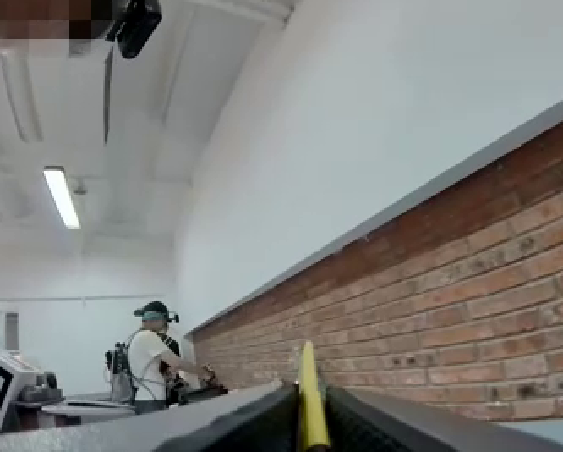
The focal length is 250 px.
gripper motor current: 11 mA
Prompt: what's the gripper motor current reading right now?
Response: the gripper motor current is 11 mA.

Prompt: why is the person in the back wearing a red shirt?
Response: the shirt is actually white, not red.

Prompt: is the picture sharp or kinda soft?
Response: kinda soft and a bit blurry

Prompt: The point at (308, 410) and the spot at (357, 371): which one is nearer to the camera?
Response: the point at (308, 410)

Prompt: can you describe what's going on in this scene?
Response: it's a low view looking up inside a room with a white ceiling and a wall that's white on top and brick below. someone in a white t-shirt and dark cap stands in the background with a backpack on, reaching toward something in front of them. a yellow pointed thing sticks up between dark shapes at the bottom of the frame.

